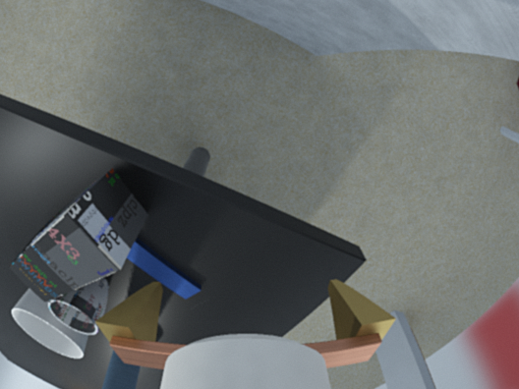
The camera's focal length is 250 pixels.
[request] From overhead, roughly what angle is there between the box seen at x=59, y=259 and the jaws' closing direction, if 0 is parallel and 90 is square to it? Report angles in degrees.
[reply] 27
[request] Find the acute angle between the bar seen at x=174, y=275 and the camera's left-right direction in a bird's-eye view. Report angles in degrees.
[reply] 51
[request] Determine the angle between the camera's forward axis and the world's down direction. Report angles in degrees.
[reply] 29
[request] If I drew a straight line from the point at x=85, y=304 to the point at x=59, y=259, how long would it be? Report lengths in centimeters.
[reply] 9.8
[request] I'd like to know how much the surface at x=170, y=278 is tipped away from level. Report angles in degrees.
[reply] 0
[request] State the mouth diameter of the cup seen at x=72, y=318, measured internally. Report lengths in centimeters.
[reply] 6.6
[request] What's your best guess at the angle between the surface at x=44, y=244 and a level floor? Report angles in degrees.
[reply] 0
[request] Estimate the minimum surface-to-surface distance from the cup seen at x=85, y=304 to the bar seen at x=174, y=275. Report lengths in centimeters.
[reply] 6.5
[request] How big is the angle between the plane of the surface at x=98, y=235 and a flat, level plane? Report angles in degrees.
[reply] 90
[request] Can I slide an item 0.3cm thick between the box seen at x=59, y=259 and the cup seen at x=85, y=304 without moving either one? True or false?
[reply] true
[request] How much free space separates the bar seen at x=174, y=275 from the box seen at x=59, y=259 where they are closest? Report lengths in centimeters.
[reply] 1.2
